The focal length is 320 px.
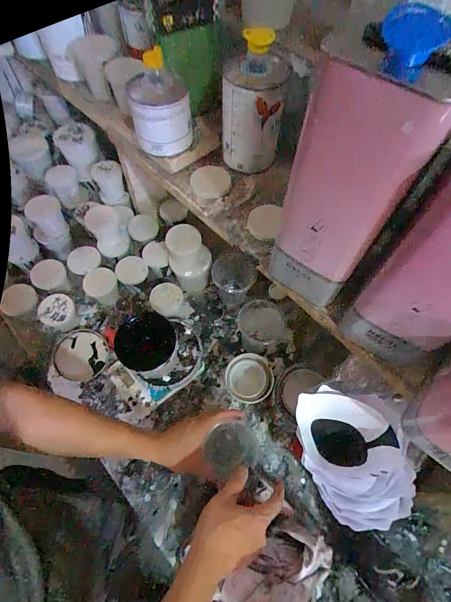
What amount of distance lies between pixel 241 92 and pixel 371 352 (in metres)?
0.391

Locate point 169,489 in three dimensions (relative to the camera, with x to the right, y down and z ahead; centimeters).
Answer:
(-10.4, 34.9, 59.2)

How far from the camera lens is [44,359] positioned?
660 mm

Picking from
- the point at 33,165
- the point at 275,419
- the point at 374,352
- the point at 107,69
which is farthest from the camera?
the point at 33,165

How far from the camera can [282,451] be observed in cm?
61.9

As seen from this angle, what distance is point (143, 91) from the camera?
0.450m

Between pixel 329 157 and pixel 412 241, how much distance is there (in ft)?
0.819

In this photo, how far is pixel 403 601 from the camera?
0.530 meters

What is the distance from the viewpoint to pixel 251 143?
49.7 cm

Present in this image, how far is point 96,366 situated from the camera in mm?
671

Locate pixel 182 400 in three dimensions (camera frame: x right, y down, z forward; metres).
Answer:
(-0.089, 0.207, 0.661)

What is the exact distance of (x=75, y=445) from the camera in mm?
461

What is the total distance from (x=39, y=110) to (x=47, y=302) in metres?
0.535

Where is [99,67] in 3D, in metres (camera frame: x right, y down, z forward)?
(-0.210, -0.389, 0.531)

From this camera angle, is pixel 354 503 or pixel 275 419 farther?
pixel 275 419

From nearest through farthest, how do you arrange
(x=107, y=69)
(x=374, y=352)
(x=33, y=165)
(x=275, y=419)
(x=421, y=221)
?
(x=421, y=221) → (x=374, y=352) → (x=107, y=69) → (x=275, y=419) → (x=33, y=165)

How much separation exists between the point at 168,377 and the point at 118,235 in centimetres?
33.2

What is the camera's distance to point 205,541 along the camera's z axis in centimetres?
37.8

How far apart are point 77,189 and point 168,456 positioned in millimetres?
635

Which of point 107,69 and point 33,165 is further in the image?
point 33,165

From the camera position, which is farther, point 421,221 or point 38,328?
point 38,328

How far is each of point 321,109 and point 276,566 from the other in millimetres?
623

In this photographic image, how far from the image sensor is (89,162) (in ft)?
2.329
